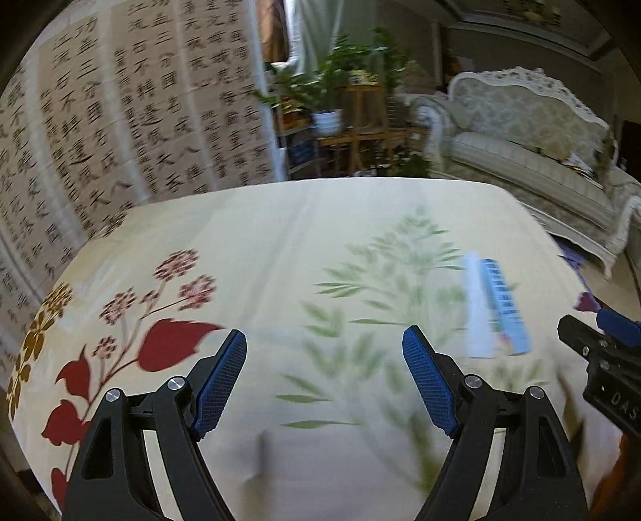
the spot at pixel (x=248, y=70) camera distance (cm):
75.2
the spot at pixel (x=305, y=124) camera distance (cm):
128.8
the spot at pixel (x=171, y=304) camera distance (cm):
19.6
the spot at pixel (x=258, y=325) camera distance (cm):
17.4
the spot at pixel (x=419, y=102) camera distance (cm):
129.8
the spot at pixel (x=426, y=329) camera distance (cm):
15.7
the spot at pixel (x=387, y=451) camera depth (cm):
10.2
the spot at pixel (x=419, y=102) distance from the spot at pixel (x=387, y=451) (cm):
182.2
